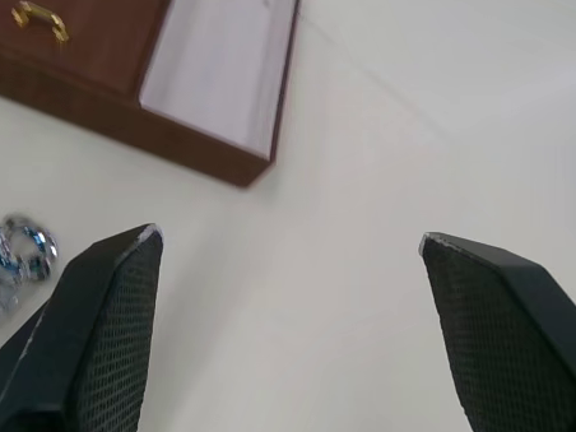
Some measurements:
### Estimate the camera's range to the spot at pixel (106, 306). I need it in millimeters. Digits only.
67

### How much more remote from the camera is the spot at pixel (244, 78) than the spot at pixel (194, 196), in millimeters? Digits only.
41

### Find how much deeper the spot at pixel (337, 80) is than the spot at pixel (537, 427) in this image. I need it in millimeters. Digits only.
230

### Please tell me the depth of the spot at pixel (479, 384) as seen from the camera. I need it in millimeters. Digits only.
83

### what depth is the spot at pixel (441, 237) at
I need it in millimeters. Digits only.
100

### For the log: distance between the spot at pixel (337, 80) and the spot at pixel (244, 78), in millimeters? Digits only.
65

